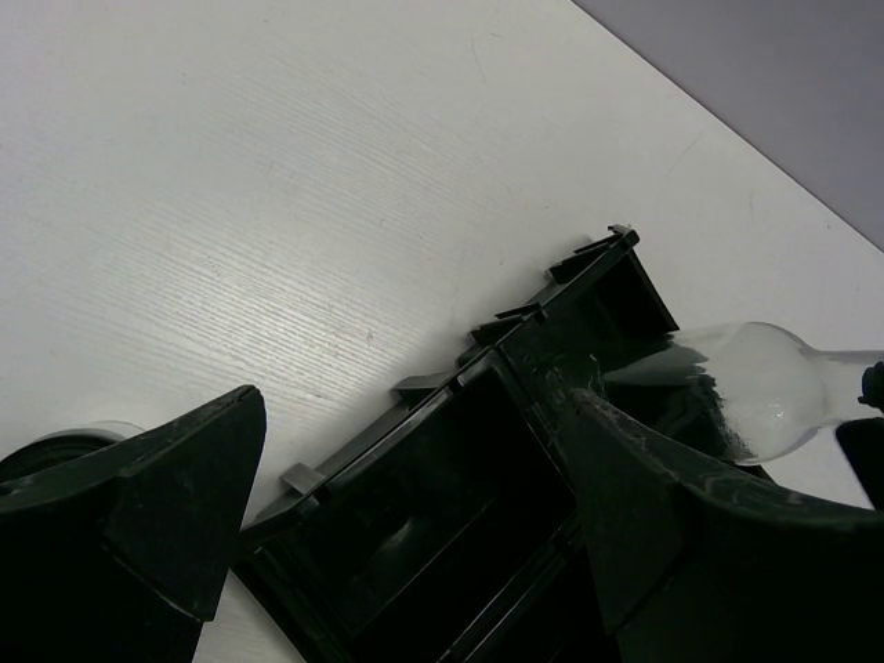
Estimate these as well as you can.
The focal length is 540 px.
Q1. Is the bottle at <743, 392> less than 9 cm from where the fingers end? Yes or no?
A1. no

